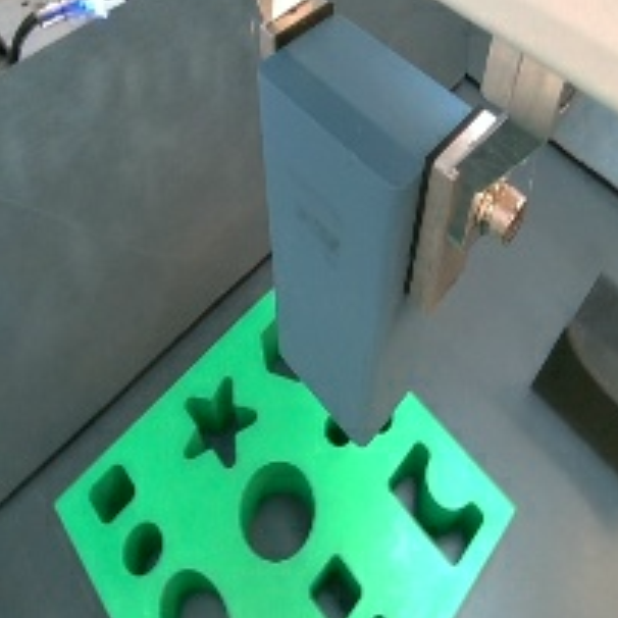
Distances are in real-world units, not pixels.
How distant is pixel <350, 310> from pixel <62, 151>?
31.7 cm.
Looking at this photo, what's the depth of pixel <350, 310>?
13.8 cm.
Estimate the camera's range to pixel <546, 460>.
39.4 cm.
